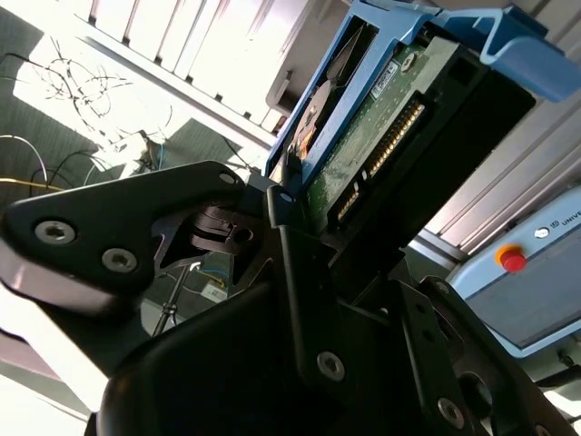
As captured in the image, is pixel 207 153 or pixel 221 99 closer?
pixel 221 99

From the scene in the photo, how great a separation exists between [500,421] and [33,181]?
1781mm

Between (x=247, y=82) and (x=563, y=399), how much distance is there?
2630 millimetres

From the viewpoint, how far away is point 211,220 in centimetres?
10.8

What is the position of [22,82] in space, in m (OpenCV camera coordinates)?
(-0.955, -0.479, 1.269)

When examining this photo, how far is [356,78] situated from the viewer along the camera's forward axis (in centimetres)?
14.0

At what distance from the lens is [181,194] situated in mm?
97

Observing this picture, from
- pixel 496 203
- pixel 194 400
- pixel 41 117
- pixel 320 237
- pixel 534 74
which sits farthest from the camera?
pixel 41 117

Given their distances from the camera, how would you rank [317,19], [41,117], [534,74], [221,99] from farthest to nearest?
[41,117] > [221,99] > [317,19] > [534,74]

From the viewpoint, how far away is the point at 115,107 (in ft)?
4.280

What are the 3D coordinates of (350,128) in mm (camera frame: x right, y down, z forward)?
(23, -33, 134)

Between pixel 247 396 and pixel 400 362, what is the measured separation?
4.0 cm

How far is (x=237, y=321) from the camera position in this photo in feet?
0.248

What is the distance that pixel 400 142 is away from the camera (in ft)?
0.312

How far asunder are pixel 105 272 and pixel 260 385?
0.036m

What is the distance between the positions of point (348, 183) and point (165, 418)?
0.078 meters

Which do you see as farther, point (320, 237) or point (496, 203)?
point (496, 203)

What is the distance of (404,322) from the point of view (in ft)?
0.304

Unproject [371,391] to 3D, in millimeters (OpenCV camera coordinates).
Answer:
(18, 38, 77)

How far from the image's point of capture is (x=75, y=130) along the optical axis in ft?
4.456

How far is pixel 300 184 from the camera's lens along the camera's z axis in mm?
148

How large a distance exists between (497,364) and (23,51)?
1598mm

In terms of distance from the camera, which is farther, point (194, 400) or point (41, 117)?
point (41, 117)
